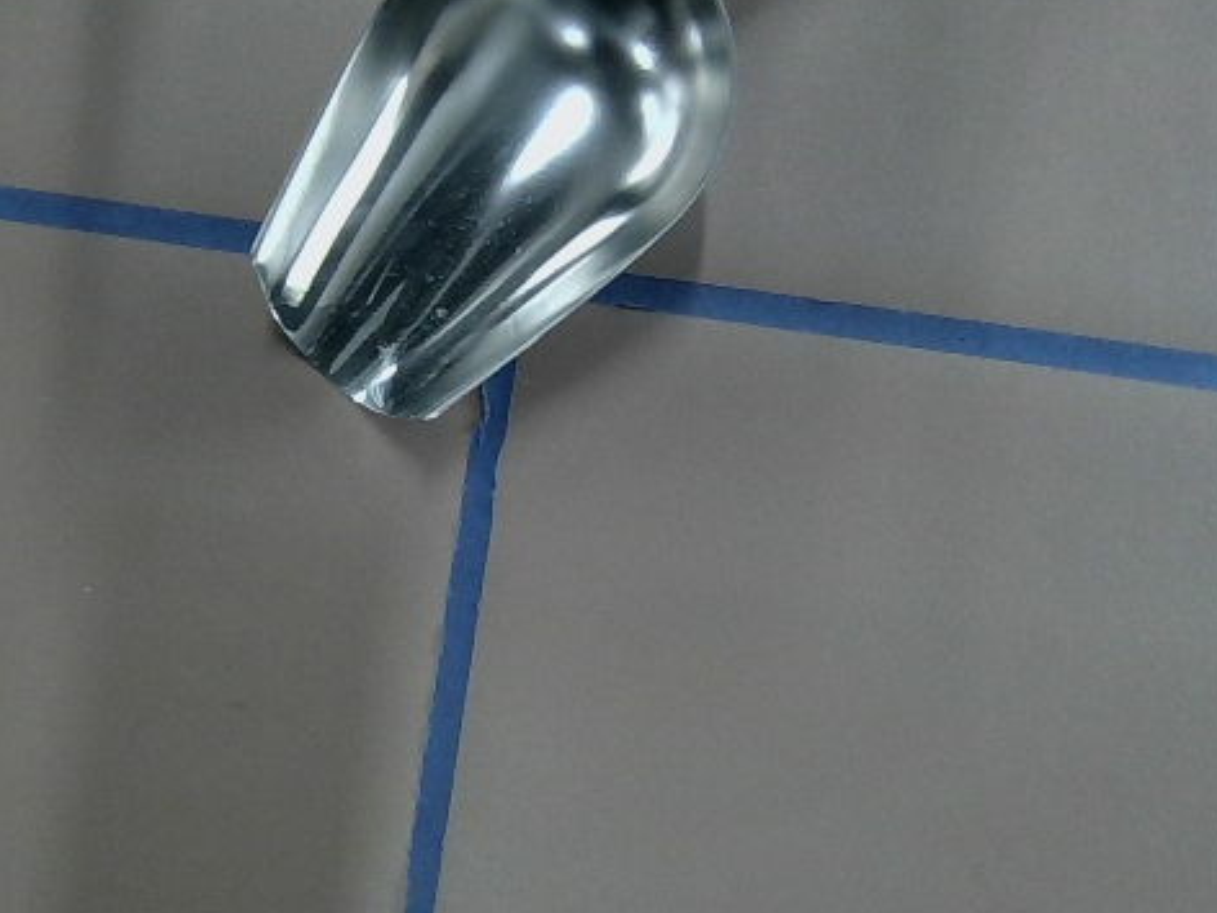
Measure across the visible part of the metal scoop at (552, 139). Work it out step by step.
Actual size ≈ 9.8 cm
Endpoints: (363, 37), (685, 211)
Size in the image = sqrt((685 - 363)^2 + (211 - 37)^2) = 366 px
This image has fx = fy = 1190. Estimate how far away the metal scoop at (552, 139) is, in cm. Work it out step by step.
Depth = focal length * actual size / size in the image = 1190 * 9.8 / 366 = 31.9 cm
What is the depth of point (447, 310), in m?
0.33
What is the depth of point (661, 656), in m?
0.35
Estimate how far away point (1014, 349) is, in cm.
34.3
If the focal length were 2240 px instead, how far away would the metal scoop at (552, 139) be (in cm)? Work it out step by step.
Depth = focal length * actual size / size in the image = 2240 * 9.8 / 366 = 60.0 cm
